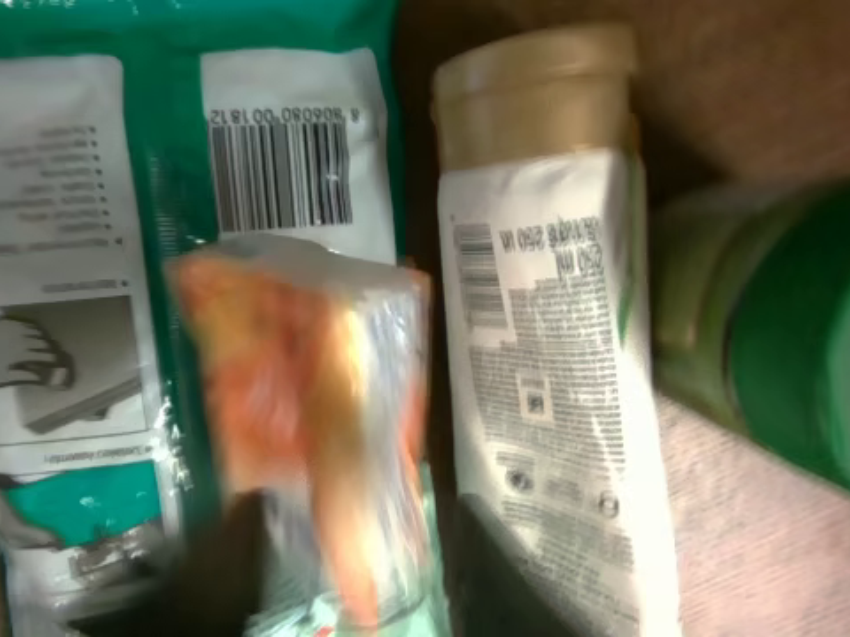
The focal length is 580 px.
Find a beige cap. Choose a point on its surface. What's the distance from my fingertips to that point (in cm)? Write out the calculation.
Where the fingertips would meet: at (342, 527), depth ≈ 9.5 cm
Beige cap: at (535, 98), depth ≈ 12.3 cm
Forward = object depth - fingertip depth = 12.3 - 9.5 = 2.8 cm
Right of the fingertips ≈ 4.1 cm
Down from the fingertips ≈ -8.2 cm
Total distance = √(forward² + right² + down²) = √(2.8² + 4.1² + (-8.2)²) = 9.6 cm
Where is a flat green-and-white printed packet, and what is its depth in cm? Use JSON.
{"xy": [30, 266], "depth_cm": 15.2}
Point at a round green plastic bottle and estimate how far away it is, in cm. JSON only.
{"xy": [792, 337], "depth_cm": 10.3}
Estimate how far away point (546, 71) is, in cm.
12.1
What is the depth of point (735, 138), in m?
0.170
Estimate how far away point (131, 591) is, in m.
0.171
